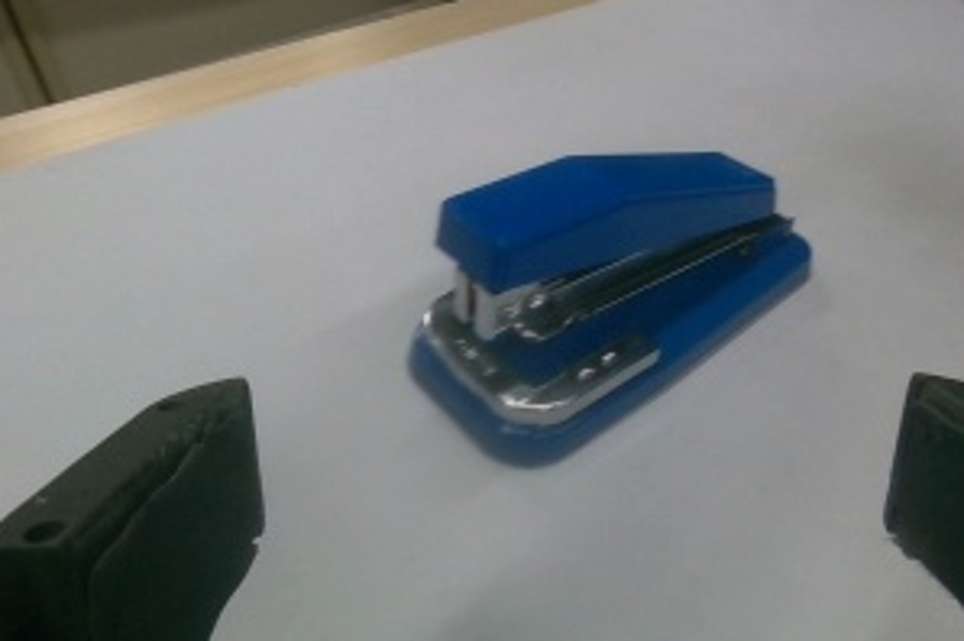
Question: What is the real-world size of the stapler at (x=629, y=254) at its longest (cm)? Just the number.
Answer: 11.5

